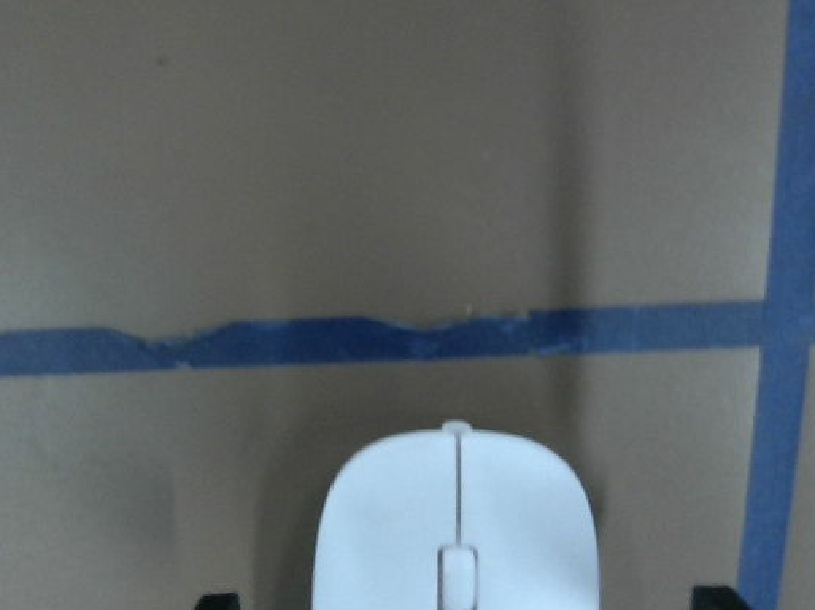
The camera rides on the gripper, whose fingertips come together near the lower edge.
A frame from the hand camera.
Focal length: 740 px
left-right and up-down from the gripper's centerline to the mouse: Left 2 mm / up 10 mm.
